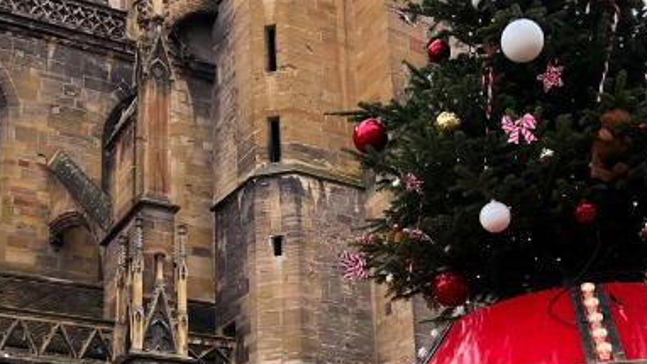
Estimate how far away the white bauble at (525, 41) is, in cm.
616.8
